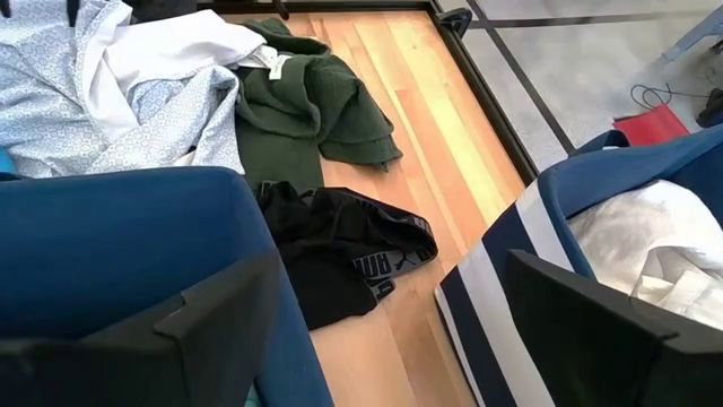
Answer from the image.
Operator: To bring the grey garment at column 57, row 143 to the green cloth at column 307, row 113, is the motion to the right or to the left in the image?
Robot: right
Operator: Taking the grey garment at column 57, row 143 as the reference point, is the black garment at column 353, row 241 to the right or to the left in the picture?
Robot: right
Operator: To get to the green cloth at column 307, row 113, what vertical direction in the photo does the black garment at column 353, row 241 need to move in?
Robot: up
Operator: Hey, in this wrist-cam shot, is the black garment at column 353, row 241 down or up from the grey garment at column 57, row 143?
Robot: down
